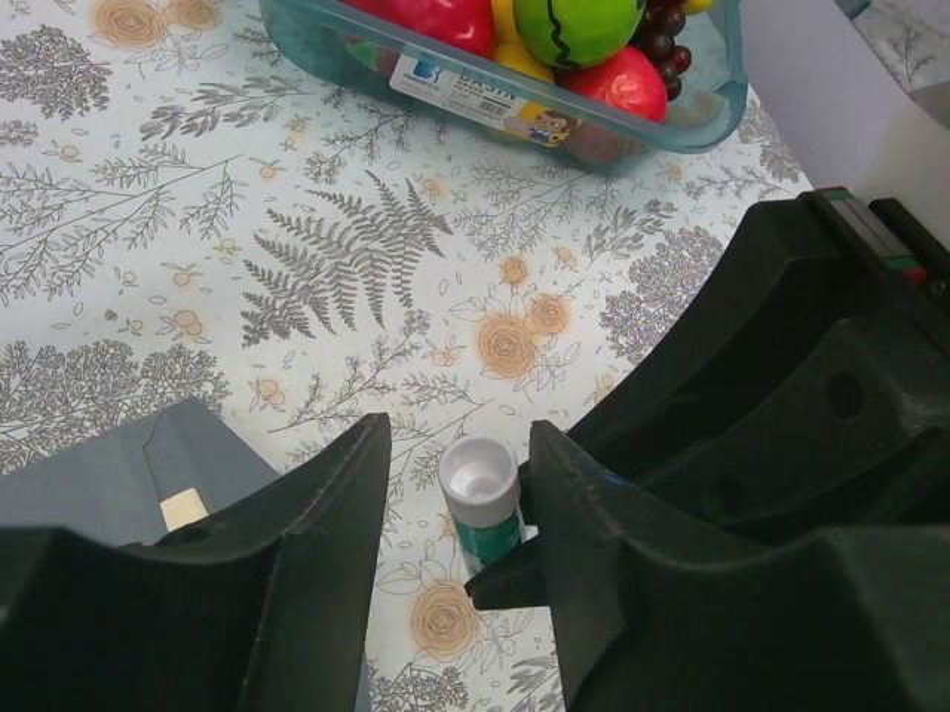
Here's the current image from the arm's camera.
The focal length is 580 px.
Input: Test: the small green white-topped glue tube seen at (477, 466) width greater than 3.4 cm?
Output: No
